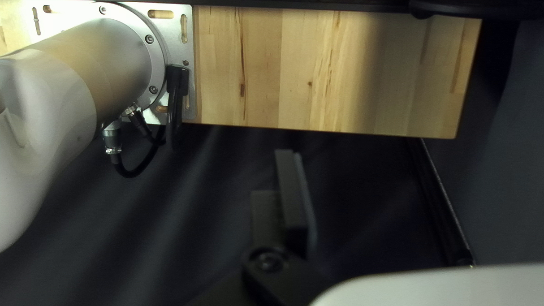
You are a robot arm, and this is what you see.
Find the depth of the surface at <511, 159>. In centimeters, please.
58.2

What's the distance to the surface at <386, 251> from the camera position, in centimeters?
68.8

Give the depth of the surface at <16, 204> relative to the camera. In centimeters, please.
28.5

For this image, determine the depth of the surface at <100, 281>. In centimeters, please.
60.5

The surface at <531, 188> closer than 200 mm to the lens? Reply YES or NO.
NO

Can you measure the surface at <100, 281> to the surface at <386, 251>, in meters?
0.398

